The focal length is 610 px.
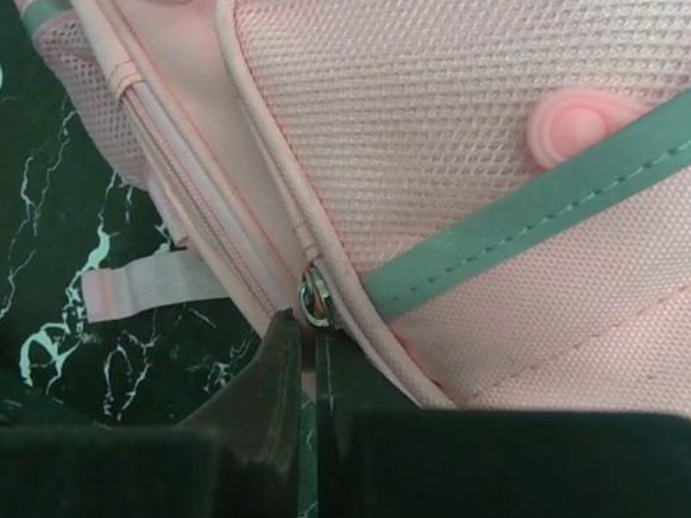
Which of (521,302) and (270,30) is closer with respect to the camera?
(521,302)

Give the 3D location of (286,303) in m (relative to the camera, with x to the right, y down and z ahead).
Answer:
(-0.014, 0.011, 0.144)

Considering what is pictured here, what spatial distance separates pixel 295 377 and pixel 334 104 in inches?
2.13

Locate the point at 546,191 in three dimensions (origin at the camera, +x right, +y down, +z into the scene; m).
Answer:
(0.033, -0.011, 0.101)

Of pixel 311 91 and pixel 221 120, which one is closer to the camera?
pixel 311 91

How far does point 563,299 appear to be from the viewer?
10.4 centimetres

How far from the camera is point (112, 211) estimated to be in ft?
1.008

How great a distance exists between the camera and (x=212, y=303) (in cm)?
29.8

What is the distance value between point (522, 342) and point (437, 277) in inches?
0.74

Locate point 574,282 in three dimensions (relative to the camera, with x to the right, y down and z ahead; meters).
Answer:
(0.038, 0.004, 0.103)

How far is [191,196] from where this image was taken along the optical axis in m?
0.154

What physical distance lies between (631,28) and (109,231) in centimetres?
26.9

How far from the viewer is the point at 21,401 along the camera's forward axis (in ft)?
1.018

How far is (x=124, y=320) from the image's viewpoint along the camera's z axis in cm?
30.3

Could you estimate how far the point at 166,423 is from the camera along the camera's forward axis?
0.976 feet

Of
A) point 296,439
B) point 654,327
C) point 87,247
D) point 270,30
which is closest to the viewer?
point 296,439

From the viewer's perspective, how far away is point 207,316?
0.298m

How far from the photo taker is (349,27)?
0.388 ft

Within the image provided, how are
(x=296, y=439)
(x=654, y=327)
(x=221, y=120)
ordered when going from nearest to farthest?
(x=296, y=439) < (x=654, y=327) < (x=221, y=120)

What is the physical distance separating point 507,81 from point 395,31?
0.024 meters

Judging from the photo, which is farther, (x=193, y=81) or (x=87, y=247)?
(x=87, y=247)

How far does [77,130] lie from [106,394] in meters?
0.139

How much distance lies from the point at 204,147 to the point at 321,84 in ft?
0.146
